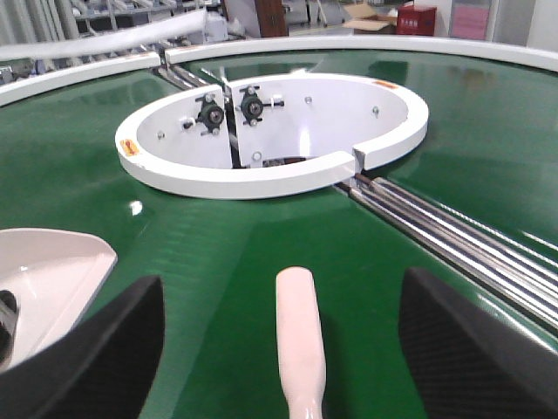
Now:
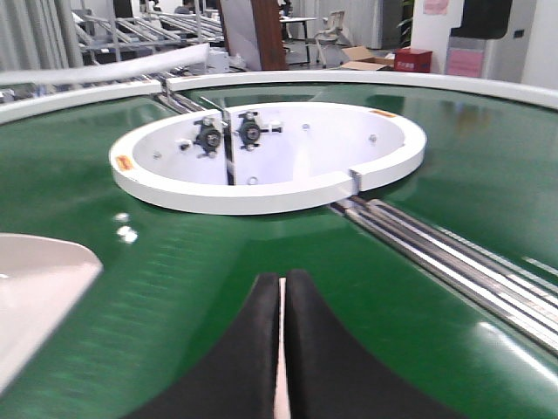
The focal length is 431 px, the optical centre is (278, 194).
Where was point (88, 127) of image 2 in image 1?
[90, 107]
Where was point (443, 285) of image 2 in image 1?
[446, 266]
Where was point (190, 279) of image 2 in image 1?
[203, 266]
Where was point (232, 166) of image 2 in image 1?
[236, 141]
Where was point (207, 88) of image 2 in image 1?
[207, 59]
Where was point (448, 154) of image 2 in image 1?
[452, 126]
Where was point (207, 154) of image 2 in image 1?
[210, 131]
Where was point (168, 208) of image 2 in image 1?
[176, 193]
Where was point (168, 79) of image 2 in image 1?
[167, 51]
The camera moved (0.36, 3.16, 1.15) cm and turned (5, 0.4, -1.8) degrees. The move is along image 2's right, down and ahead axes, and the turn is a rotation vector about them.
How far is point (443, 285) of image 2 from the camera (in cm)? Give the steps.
Match in image 1: (446, 266)
Lens distortion: small
With the camera's turn undone = (446, 266) rotated by (-5, -0.4, 1.8) degrees = (443, 310)
Parallax in y = 310 − 285 = 25 px
Pixels from centre = 310 − 194 = 116 px
Depth = (focal length × move down − pixels from centre × move ahead) / parallax = (431 × 3.16 − 116 × 1.15) / 25 = (1361.96 − 133.4) / 25 = 1228.56 / 25 = 49.1 cm
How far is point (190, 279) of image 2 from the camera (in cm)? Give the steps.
Match in image 1: (203, 266)
Lens distortion: small
With the camera's turn undone = (203, 266) rotated by (-5, -0.4, 1.8) degrees = (196, 303)
Parallax in y = 303 − 279 = 24 px
Pixels from centre = 303 − 194 = 109 px
Depth = (focal length × move down − pixels from centre × move ahead) / parallax = (431 × 3.16 − 109 × 1.15) / 24 = (1361.96 − 125.35) / 24 = 1236.61 / 24 = 51.5 cm
